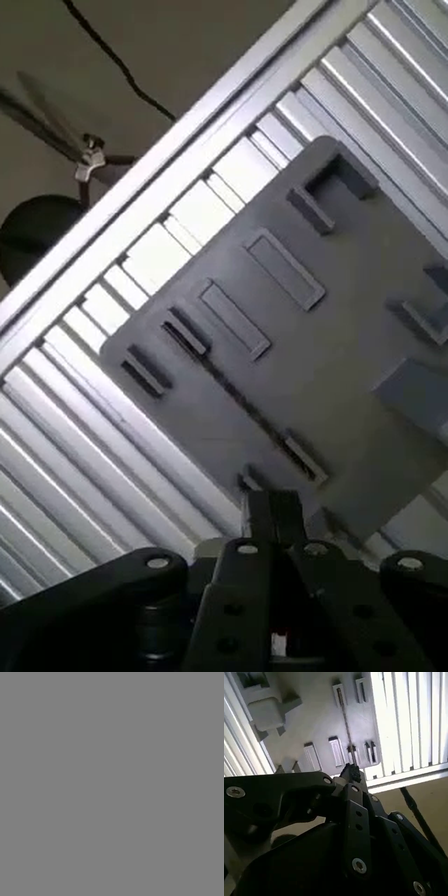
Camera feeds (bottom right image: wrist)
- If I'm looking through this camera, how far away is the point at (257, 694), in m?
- 0.306 m.
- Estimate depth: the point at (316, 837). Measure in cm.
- 7.6 cm.
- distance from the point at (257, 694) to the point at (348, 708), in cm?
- 14.9 cm.
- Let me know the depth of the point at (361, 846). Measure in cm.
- 7.1 cm.
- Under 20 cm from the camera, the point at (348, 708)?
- No.
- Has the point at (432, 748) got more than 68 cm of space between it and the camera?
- No.
